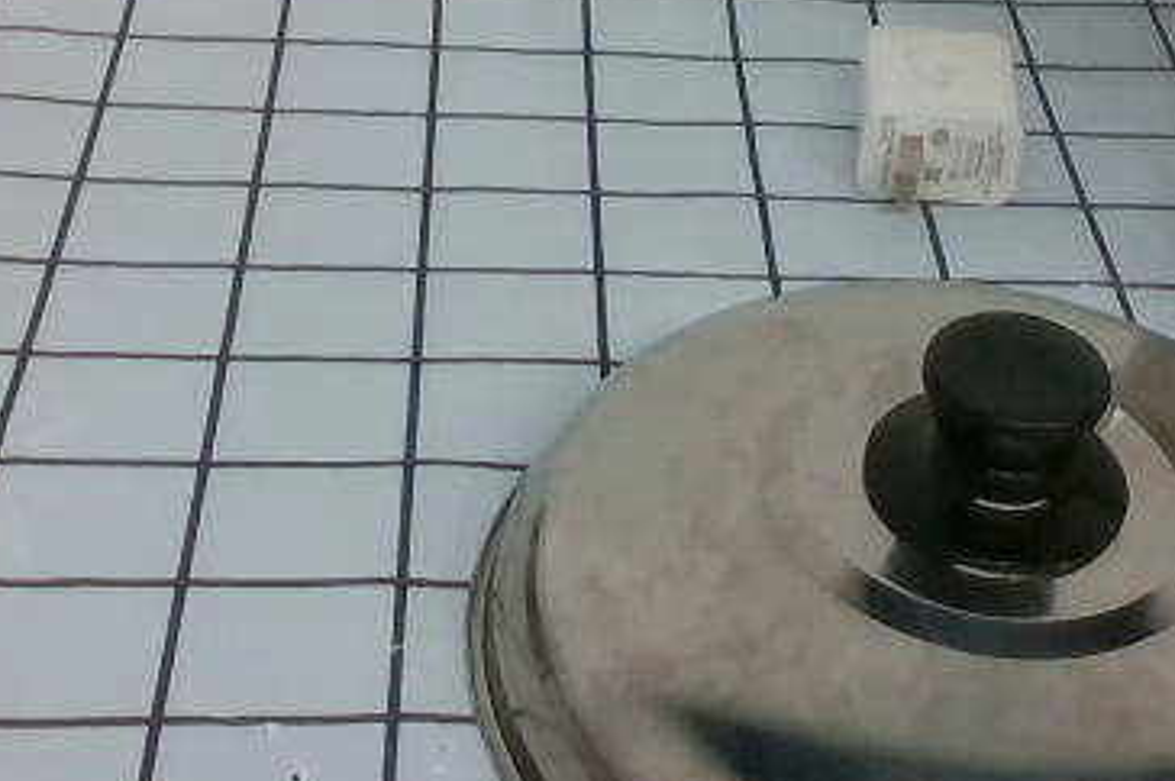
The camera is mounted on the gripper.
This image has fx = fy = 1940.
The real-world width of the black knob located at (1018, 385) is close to 3.5 cm.
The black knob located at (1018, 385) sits 37.4 cm from the camera.
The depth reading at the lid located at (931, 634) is 36.3 cm.
